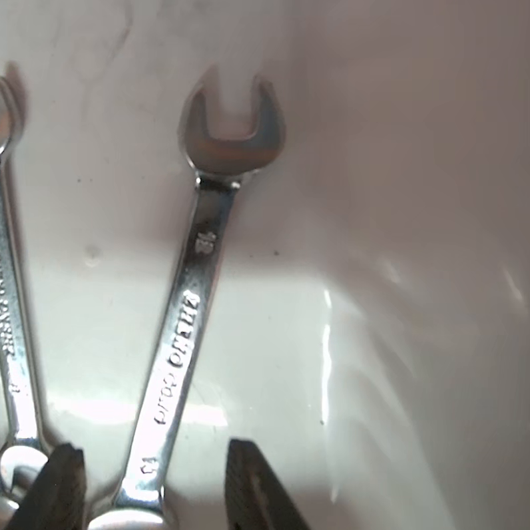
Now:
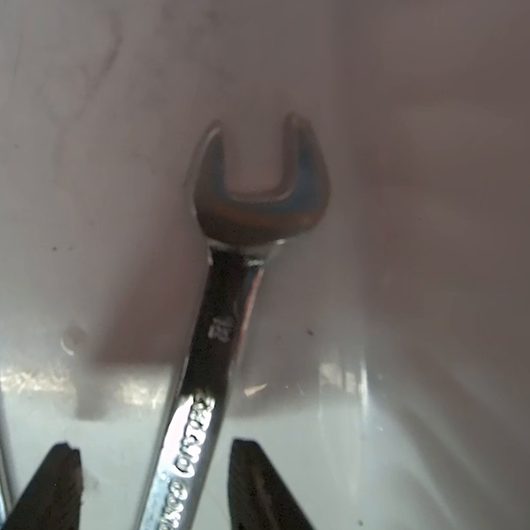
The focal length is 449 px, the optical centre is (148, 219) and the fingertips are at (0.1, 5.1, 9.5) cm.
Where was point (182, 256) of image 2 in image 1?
[176, 183]
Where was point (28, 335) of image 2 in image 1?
[56, 248]
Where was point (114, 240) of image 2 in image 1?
[125, 170]
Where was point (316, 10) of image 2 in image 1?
out of view
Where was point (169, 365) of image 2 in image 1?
[165, 271]
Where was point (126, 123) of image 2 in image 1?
[135, 82]
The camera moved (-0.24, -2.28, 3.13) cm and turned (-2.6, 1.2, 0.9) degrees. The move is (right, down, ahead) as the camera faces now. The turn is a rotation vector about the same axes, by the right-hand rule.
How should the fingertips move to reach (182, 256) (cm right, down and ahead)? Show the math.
Same point in image 1: (176, 183)
Lens distortion: small
Corrected for the turn = (176, 183) rotated by (2.6, -1.2, -0.9) degrees = (166, 162)
Disparity in y = 162 - 256 = -94 px
Pixels from centre = 162 - 219 = -57 px
Depth = (focal length * move down - pixels from centre * move ahead) / disparity = (449 * (-2.28) - (-57) * 3.13) / (-94) = (-1023.72 - (-178.41)) / (-94) = -845.31 / (-94) = 9.0 cm
Right of the camera = (x - centre x) * depth / focal length = (182 - 148) * 9.0 / 449 = 0.7 cm
Down from the camera = (y - centre y) * depth / focal length = (256 - 219) * 9.0 / 449 = 0.7 cm
Offset = (right, down, depth) - fingertips = (0.7, 0.7, 9.0) - (0.1, 5.1, 9.5) = (0.6, -4.4, -0.5) cm
Between the fingers? no
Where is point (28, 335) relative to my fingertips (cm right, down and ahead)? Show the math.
Same point in image 1: (56, 248)
Lens distortion: small
Corrected for the turn = (56, 248) rotated by (2.6, -1.2, -0.9) degrees = (47, 229)
Disparity in y = 229 - 335 = -106 px
Pixels from centre = 229 - 219 = 10 px
Depth = (focal length * move down - pixels from centre * move ahead) / disparity = (449 * (-2.28) - 10 * 3.13) / (-106) = (-1023.72 - 31.3) / (-106) = -1055.02 / (-106) = 10.0 cm
Right of the camera: about -2.7 cm
Down from the camera: about 2.4 cm
Offset = (right, down, depth) - fingertips = (-2.7, 2.4, 10.0) - (0.1, 5.1, 9.5) = (-2.8, -2.7, 0.5) cm
Between the fingers? no
